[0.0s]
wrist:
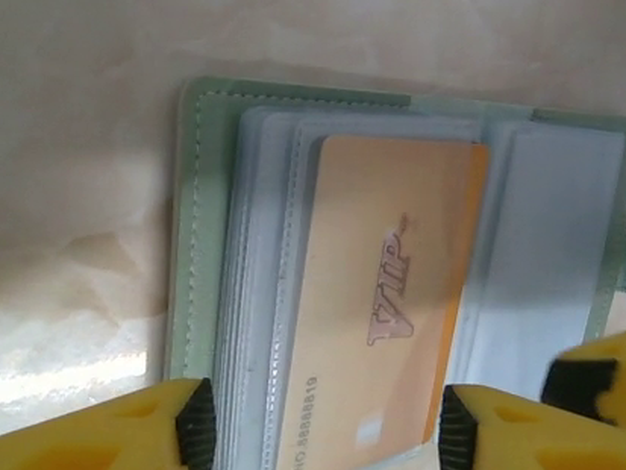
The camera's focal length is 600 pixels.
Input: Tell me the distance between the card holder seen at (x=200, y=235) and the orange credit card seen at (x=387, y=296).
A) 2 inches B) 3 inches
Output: A)
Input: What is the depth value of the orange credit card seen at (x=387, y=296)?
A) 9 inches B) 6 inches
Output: B)
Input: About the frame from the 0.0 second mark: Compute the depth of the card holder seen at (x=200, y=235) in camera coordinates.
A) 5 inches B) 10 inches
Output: A)
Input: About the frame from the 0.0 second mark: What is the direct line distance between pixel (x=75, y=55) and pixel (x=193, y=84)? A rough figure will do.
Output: 1 inch
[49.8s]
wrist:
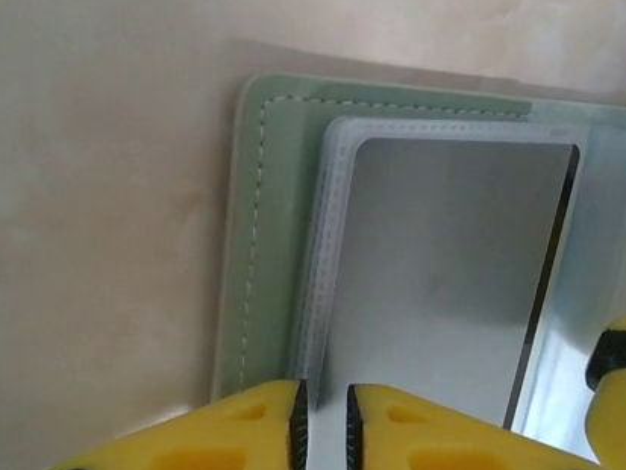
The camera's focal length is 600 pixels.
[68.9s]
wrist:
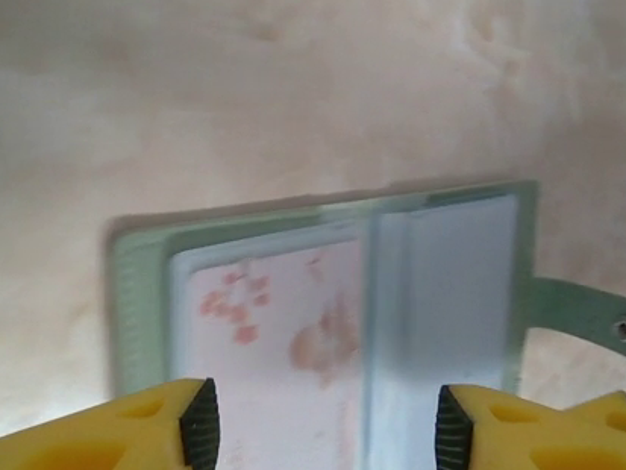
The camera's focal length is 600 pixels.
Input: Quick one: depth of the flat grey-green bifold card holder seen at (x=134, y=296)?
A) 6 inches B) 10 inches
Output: A)
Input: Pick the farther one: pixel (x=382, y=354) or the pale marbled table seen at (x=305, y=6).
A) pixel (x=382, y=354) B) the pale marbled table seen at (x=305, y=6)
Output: A)
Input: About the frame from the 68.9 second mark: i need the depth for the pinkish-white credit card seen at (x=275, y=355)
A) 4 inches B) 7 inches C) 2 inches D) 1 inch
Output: B)
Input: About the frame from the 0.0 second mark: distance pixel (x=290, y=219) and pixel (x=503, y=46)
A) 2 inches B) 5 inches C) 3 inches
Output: C)
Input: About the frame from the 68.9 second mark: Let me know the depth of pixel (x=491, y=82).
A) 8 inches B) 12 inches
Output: A)
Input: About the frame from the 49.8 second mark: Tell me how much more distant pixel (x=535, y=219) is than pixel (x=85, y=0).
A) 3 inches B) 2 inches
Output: B)
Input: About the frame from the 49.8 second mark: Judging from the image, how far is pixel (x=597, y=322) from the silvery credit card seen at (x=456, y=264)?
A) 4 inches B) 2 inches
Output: B)
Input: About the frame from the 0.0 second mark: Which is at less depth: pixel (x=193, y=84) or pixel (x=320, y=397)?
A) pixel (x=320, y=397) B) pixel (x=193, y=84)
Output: B)
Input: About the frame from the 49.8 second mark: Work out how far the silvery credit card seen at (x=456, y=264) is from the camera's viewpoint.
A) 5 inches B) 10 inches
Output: A)
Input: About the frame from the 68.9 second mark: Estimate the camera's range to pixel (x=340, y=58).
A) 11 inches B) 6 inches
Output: B)
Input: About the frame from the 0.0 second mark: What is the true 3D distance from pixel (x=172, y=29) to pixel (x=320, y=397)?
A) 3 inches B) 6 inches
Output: A)
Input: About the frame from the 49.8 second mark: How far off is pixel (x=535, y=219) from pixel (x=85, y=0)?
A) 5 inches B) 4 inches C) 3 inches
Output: B)
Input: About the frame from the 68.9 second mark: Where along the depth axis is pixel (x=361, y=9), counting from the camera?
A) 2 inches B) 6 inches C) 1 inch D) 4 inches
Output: B)
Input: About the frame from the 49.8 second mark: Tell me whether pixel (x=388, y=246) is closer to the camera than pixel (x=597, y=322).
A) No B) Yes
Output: B)
